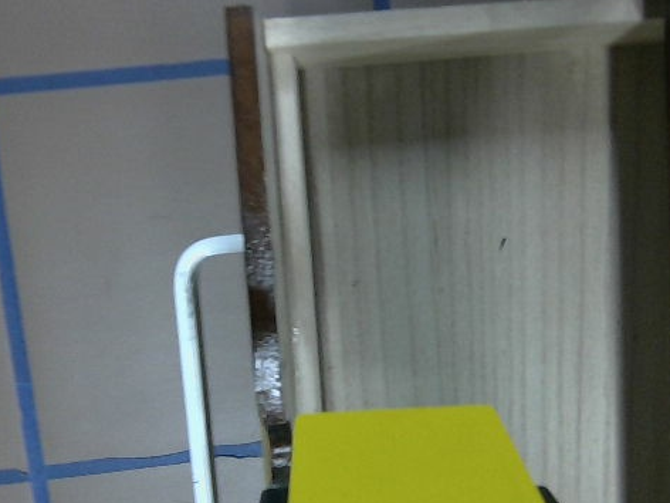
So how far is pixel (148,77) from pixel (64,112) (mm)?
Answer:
54 millimetres.
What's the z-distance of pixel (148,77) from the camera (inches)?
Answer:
15.9 inches.
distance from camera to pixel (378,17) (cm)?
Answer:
24.3 centimetres.
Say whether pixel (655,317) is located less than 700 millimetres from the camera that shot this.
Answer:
Yes.
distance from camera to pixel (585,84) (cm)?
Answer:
28.7 centimetres.
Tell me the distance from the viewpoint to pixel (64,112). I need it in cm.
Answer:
40.2 centimetres.
